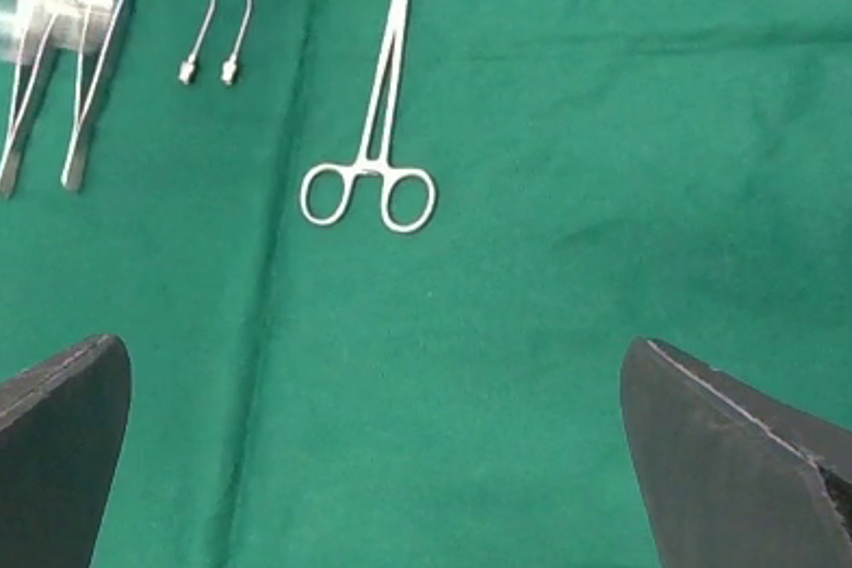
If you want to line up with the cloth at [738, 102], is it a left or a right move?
Right for the cloth at [738, 102].
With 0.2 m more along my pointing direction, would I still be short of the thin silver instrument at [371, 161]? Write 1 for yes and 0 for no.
0
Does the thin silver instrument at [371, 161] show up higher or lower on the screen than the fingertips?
In the image, the thin silver instrument at [371, 161] appears higher than the fingertips.
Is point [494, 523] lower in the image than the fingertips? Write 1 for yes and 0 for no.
1.
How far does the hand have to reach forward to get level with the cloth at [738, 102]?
That'd be 0.146 m.
